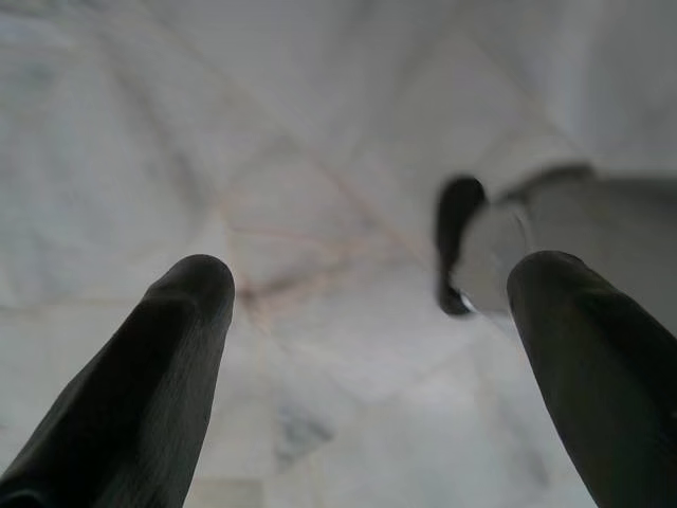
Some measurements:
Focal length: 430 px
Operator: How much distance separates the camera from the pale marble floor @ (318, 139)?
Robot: 0.569 meters
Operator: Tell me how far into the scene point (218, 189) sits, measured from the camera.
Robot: 0.592 meters
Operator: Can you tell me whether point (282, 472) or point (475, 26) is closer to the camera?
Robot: point (475, 26)
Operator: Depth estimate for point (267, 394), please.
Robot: 0.628 meters
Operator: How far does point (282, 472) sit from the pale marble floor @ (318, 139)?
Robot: 0.492 meters
